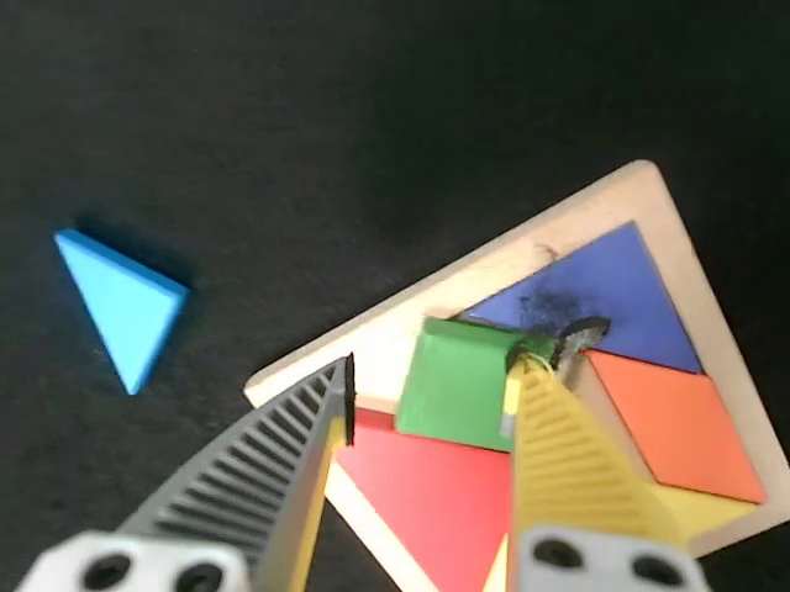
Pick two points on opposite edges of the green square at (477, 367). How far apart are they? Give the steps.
Actual size ≈ 3.4 cm
Endpoints: (463, 444), (485, 325)
Size in the image = sqrt((485 - 463)^2 + (444 - 325)^2) = 121 px
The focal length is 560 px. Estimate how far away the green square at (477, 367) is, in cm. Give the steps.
Distance from the camera = focal length * actual size / size in the image = 560 * 3.4 / 121 = 15.7 cm
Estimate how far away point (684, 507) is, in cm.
16.4
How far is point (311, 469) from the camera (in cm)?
9.8
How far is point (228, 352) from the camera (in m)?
0.155
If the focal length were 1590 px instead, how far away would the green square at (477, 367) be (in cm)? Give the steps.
Distance from the camera = focal length * actual size / size in the image = 1590 * 3.4 / 121 = 44.7 cm
